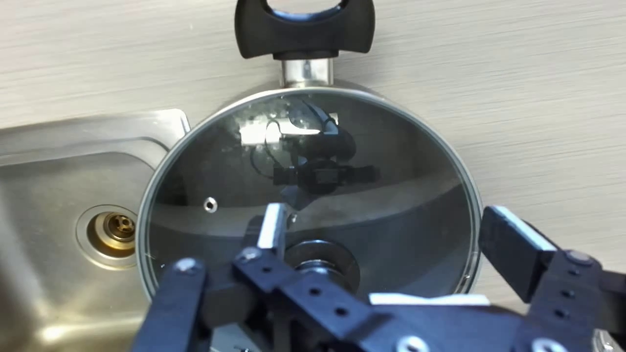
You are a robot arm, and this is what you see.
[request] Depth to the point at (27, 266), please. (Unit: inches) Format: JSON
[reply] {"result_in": 22.1}
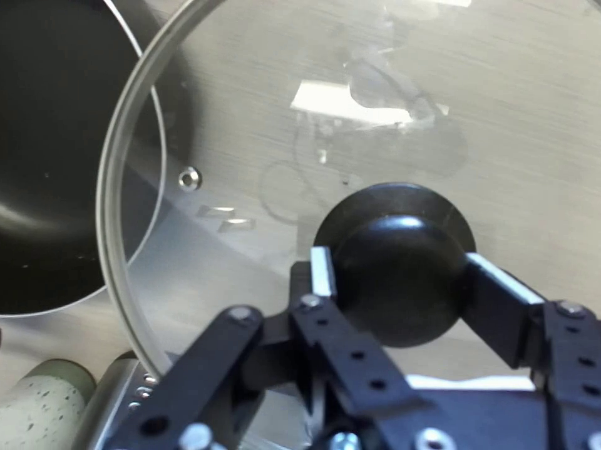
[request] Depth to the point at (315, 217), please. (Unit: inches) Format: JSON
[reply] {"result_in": 15.3}
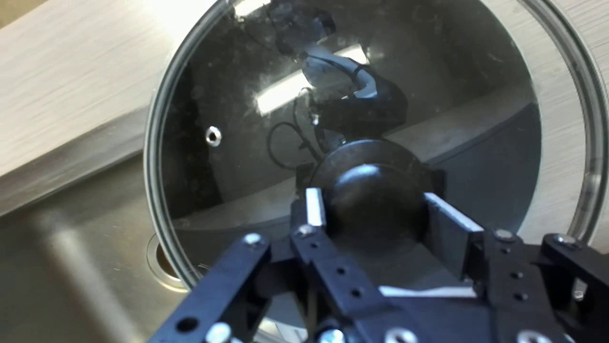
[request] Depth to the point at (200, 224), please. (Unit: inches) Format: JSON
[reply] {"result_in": 8.5}
